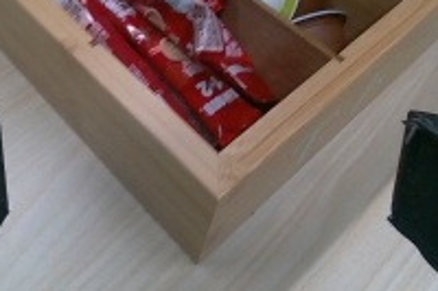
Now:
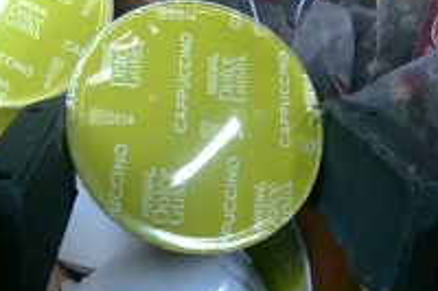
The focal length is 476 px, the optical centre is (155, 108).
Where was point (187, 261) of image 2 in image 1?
out of view
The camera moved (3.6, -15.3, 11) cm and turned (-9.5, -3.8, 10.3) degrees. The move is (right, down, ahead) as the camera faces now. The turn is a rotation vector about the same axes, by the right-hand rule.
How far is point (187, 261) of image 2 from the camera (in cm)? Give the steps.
Match in image 1: out of view, so can't triangulate
Depth by eye ≈ 10.0 cm
